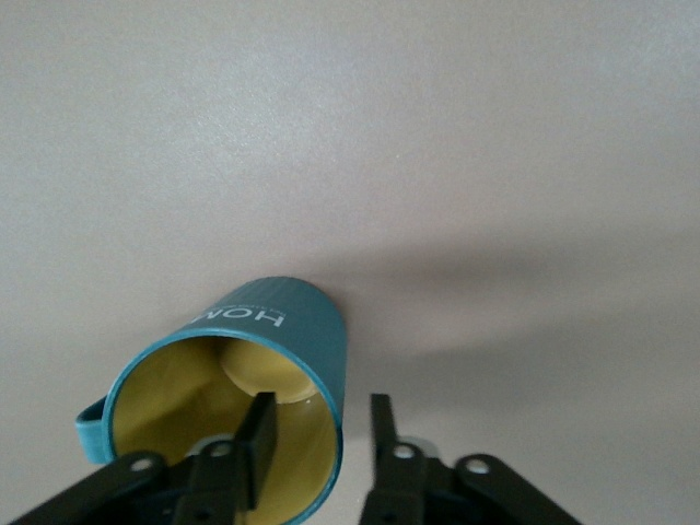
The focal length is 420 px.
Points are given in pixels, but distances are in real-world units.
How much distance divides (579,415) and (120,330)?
26.7 centimetres

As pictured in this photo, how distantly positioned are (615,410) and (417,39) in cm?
22.9

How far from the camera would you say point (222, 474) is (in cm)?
10.7

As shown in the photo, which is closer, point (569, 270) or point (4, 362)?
point (569, 270)

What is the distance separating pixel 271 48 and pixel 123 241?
0.430 ft

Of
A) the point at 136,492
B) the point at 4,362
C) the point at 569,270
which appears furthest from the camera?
the point at 4,362

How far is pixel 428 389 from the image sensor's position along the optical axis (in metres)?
0.24

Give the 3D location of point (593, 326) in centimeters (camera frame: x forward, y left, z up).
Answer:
(23.0, -13.2, -3.4)

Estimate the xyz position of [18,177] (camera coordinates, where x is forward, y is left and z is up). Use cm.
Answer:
(23.0, 18.3, 4.7)

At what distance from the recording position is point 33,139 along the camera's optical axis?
0.740 feet

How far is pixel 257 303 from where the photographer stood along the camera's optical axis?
0.18 metres

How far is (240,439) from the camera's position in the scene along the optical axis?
0.410 feet

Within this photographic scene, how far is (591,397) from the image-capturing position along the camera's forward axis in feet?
0.78

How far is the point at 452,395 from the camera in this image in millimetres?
240

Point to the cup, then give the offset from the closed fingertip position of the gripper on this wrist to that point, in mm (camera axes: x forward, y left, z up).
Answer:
[288,323], offset (4, 15, 36)

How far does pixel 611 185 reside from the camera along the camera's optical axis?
0.22m

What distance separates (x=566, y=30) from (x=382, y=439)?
0.685 feet

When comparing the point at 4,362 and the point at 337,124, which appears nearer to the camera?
the point at 337,124
